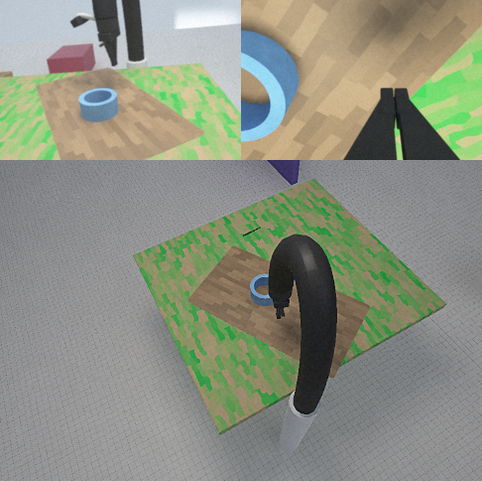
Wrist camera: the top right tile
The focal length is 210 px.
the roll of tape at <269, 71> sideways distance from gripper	Left by 0.11 m
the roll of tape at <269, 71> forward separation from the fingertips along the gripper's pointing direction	0.03 m
